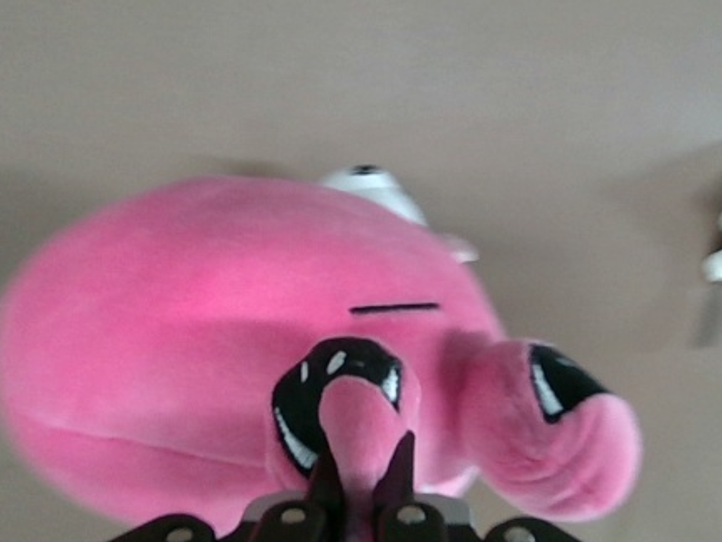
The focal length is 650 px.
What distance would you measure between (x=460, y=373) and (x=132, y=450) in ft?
0.31

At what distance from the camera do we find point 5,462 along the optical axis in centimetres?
53.6

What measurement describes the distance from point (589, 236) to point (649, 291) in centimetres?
14.4

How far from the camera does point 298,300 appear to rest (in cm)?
19.5

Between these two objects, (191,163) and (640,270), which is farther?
(640,270)

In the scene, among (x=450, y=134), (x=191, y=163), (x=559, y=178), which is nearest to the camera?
(x=191, y=163)

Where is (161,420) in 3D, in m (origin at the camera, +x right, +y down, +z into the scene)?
(-0.056, 0.042, 0.187)

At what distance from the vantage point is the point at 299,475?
150 mm

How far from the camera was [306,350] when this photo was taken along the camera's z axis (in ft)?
0.62

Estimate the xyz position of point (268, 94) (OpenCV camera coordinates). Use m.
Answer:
(-0.077, -0.147, 0.542)

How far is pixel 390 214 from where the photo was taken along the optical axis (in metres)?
0.23

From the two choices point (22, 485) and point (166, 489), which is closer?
point (166, 489)

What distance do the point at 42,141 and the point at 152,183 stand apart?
8.2 cm

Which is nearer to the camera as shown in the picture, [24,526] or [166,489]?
[166,489]

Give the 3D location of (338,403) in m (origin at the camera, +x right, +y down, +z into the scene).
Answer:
(-0.005, 0.030, 0.150)

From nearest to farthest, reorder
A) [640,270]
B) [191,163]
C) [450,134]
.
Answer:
[191,163], [450,134], [640,270]

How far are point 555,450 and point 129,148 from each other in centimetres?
43.9

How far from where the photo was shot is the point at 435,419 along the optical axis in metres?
0.19

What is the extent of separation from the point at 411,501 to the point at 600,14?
676 mm

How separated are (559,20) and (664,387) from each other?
527 millimetres

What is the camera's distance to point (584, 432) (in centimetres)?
16.0

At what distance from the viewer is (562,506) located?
16.0cm

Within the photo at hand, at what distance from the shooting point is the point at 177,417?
7.36 inches
